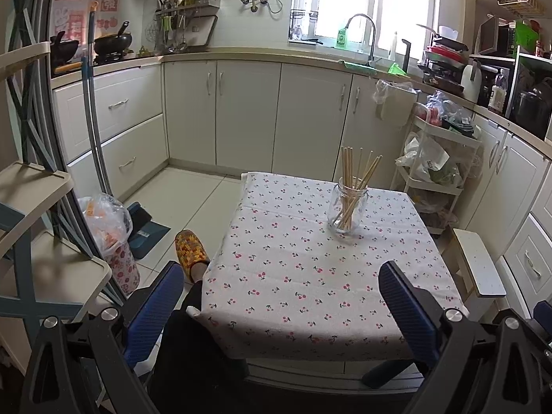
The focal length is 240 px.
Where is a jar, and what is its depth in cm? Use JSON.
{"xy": [348, 203], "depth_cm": 51.9}
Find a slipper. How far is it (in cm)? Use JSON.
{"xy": [190, 252], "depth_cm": 85.6}
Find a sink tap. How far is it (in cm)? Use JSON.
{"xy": [372, 60], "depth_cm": 134.3}
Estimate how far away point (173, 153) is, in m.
1.56
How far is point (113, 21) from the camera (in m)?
1.11
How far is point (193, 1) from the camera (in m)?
1.28
